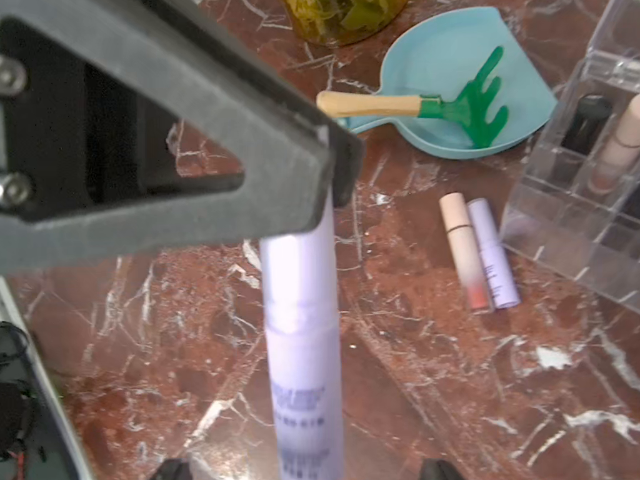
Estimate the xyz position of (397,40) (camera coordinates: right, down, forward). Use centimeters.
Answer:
(7.8, -19.2, 43.8)

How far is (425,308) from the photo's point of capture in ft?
1.120

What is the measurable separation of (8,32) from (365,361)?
0.308 m

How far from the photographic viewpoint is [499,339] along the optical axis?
320 millimetres

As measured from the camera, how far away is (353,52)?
449 mm

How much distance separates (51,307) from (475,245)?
0.434m

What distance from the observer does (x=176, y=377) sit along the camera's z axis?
38.0 centimetres

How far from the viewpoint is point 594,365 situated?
0.980 feet

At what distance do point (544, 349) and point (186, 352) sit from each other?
11.59 inches

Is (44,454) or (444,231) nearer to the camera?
(444,231)

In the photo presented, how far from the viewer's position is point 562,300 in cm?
31.7

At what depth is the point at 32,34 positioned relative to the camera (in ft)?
0.259

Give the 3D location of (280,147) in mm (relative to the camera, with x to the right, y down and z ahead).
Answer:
(-7, -16, 77)

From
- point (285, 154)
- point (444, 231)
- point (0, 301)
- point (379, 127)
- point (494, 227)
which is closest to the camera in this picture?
point (285, 154)

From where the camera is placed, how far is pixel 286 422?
98mm

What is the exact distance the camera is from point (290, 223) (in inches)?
3.20

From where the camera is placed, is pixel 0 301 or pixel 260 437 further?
pixel 0 301

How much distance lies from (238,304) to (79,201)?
0.297 meters

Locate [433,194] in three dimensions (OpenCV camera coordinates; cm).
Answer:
(9.7, -3.7, 37.1)

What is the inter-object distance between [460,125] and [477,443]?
237mm

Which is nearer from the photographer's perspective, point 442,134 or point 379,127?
point 442,134

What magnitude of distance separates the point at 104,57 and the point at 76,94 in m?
0.022

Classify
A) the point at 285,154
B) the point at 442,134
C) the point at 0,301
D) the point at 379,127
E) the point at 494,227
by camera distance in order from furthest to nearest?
the point at 0,301 > the point at 379,127 > the point at 442,134 > the point at 494,227 > the point at 285,154
